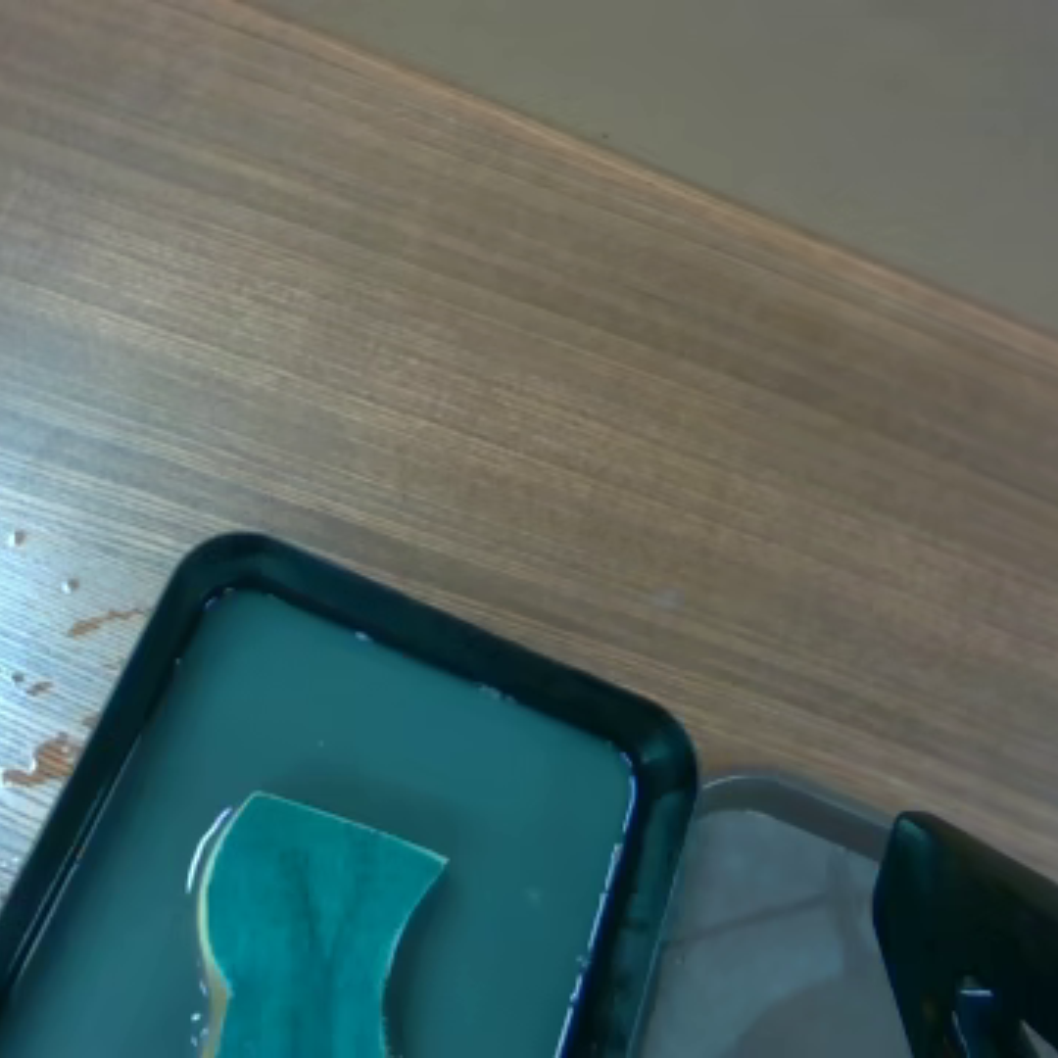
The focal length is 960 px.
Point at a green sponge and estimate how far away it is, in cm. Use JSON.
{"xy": [315, 883], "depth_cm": 29.1}
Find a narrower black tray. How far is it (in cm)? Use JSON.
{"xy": [236, 562], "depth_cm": 34.3}
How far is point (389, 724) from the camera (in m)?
0.343
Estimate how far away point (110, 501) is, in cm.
36.4
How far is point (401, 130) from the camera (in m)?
0.454
